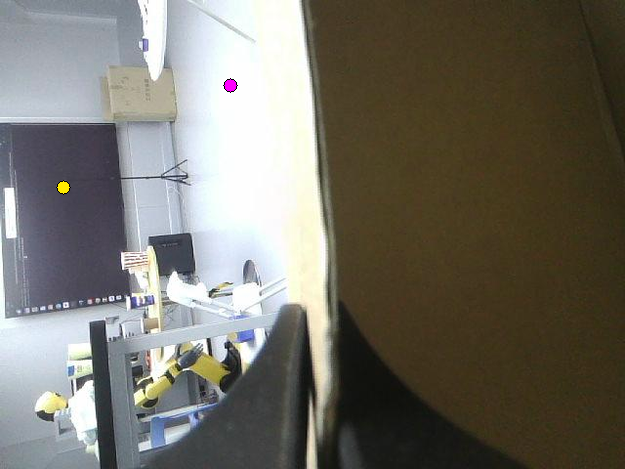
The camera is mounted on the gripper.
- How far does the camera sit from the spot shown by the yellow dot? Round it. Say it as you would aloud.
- Four hundred ninety-eight centimetres.
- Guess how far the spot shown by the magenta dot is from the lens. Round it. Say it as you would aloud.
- Three hundred sixty-one centimetres.
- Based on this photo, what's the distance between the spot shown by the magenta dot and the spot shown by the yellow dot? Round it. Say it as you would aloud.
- Two hundred forty-seven centimetres.
